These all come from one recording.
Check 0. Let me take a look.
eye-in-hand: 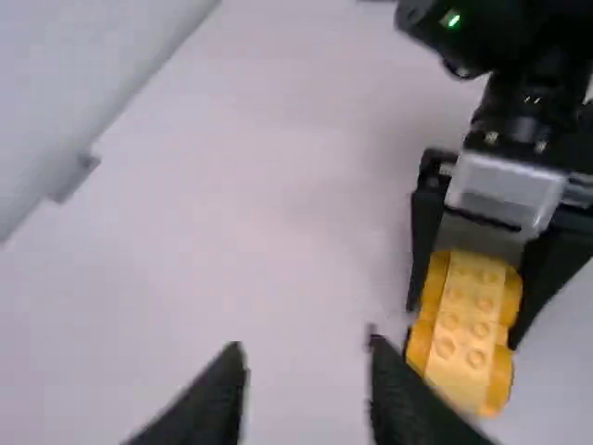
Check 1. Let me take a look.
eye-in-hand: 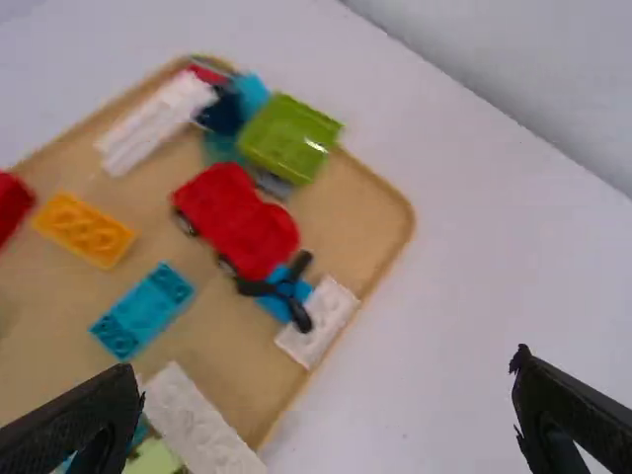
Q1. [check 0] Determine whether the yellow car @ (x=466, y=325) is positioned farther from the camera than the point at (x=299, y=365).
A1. no

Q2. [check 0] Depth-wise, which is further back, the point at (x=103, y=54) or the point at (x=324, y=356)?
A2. point at (x=103, y=54)

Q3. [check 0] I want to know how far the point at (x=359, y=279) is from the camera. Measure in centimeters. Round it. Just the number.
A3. 27

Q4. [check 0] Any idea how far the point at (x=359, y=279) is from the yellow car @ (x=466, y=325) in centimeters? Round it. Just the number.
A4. 9

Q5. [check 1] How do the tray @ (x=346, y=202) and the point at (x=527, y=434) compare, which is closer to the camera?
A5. point at (x=527, y=434)

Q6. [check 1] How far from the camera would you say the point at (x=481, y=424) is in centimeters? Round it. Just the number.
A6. 29

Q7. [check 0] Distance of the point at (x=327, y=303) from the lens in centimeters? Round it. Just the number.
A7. 27

